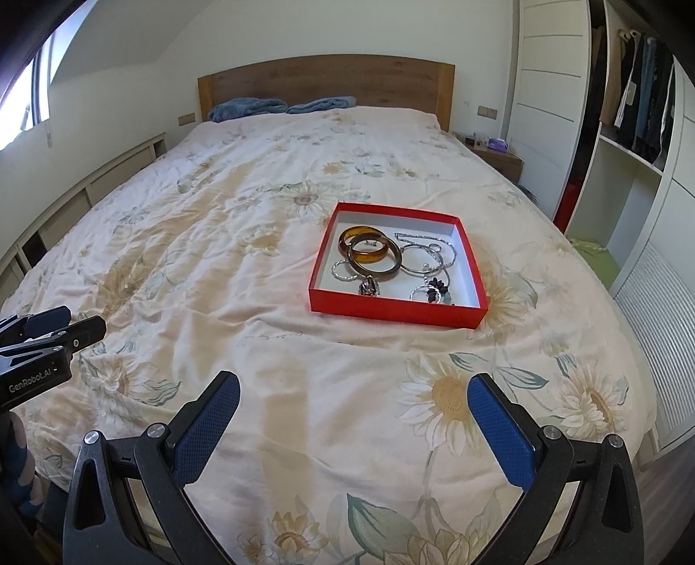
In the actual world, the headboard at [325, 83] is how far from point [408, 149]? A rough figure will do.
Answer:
113 cm
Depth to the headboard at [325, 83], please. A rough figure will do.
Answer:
139 cm
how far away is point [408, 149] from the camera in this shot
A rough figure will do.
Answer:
86 cm
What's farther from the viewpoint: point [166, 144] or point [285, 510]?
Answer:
Point [166, 144]
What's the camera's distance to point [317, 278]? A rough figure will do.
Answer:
33 cm
